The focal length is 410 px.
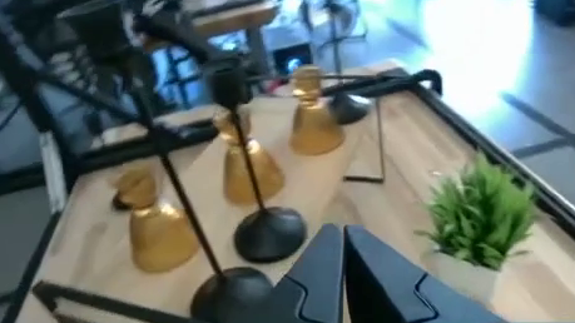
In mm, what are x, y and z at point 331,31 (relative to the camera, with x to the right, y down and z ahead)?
(383, -1112, 3538)

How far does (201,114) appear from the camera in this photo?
0.970 metres

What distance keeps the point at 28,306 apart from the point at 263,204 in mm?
417

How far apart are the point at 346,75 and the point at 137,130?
0.494 m

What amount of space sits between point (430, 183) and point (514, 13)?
3.724 meters

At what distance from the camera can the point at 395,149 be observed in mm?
722

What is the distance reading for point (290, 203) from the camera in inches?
16.67

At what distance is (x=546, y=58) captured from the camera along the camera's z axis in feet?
9.059

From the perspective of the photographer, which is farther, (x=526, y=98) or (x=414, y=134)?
(x=526, y=98)

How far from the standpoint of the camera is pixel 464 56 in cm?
305.0

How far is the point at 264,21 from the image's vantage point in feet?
5.908

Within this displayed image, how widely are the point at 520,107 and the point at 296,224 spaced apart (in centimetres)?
240.5

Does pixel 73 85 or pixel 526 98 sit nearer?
pixel 73 85

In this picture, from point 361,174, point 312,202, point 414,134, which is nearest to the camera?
point 312,202

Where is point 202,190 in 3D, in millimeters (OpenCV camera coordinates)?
(-96, 34, 470)

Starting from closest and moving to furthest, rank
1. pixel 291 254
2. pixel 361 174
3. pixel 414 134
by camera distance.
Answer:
pixel 291 254, pixel 361 174, pixel 414 134

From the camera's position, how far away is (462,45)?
3208mm

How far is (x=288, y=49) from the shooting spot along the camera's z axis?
227.5cm

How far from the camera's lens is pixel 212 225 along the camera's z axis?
416 mm

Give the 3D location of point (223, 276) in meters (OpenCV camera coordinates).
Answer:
(-0.049, 0.088, 0.315)

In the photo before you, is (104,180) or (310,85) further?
(104,180)

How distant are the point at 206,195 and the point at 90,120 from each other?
1.881 feet

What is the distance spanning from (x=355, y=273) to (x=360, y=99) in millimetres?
490
